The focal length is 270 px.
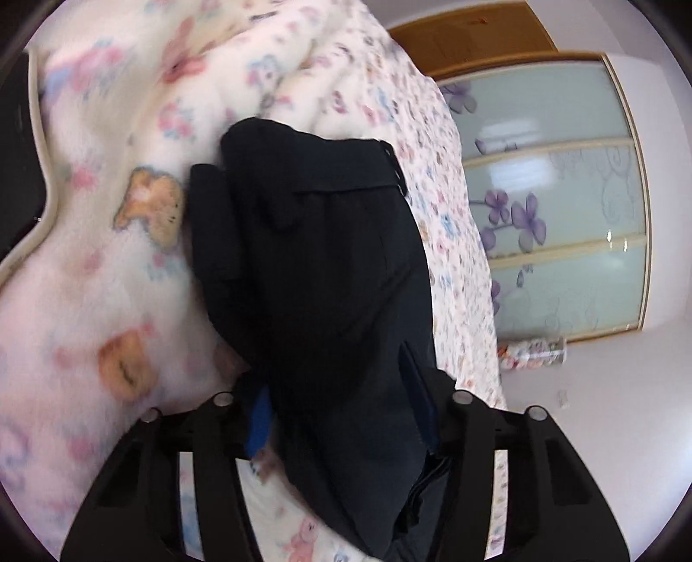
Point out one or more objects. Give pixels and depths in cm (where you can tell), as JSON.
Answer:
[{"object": "black phone", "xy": [17, 164]}, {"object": "dark navy pants", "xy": [320, 277], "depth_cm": 11.2}, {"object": "fleece bear-print blanket", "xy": [121, 260], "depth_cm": 5.8}]

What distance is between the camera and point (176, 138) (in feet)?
0.246

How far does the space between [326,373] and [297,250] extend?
0.054 meters

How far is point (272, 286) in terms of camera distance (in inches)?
3.95

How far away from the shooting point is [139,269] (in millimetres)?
64

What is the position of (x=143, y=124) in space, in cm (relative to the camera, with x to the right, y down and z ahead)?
(-7.5, -5.9, 6.3)

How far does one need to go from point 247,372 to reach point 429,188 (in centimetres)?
42.7

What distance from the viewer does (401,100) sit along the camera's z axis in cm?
33.4

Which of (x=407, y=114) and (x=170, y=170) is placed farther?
(x=407, y=114)

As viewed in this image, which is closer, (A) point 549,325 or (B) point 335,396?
(B) point 335,396

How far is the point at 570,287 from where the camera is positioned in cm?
170.2

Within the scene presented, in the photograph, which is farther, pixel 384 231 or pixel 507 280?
pixel 507 280

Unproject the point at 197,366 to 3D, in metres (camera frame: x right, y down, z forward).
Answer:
(-0.054, 0.031, 0.083)

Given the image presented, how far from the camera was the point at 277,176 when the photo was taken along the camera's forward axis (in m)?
0.099

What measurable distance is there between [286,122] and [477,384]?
93.1 centimetres

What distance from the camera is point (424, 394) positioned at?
0.270ft

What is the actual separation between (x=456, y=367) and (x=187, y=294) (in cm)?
49.1

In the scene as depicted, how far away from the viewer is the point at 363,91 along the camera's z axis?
0.224 meters
